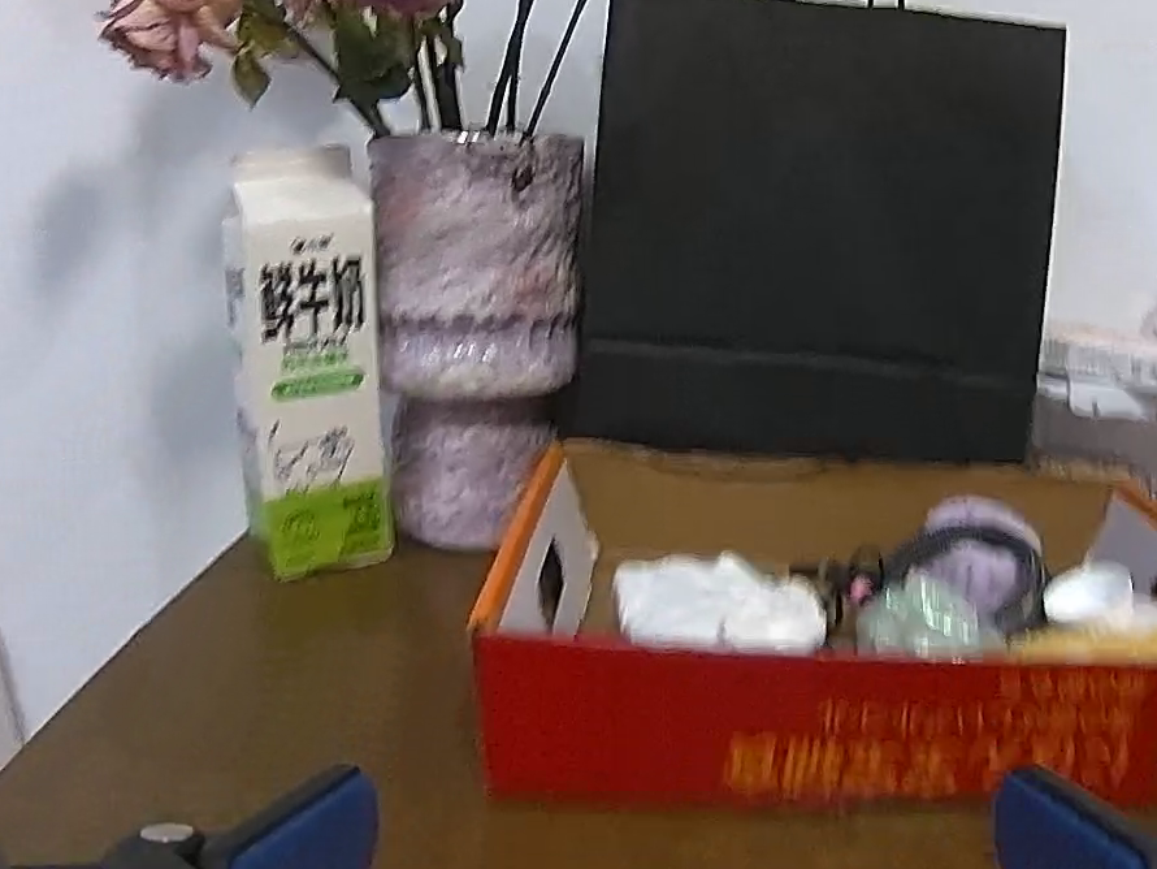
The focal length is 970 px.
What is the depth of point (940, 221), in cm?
49.0
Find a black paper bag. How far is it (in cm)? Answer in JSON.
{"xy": [822, 229], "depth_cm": 49.9}
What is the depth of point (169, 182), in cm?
59.7
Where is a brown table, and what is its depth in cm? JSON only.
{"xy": [302, 683], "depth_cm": 41.0}
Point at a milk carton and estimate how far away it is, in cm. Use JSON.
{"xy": [307, 357], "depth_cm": 48.1}
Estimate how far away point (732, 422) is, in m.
0.533
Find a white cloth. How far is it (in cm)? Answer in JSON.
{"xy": [713, 599], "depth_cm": 39.1}
